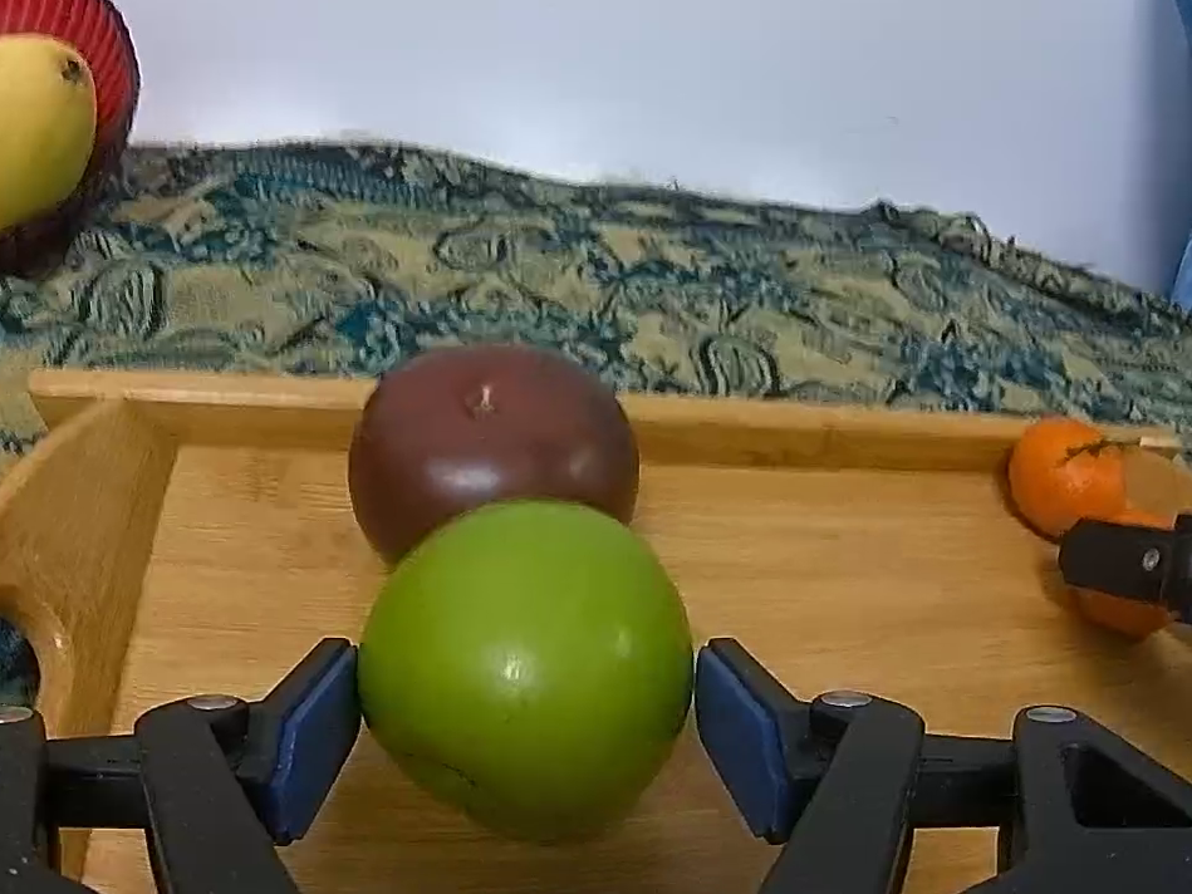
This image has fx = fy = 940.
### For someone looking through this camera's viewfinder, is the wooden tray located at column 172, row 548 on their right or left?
left

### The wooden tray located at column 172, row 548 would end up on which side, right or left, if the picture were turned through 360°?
left

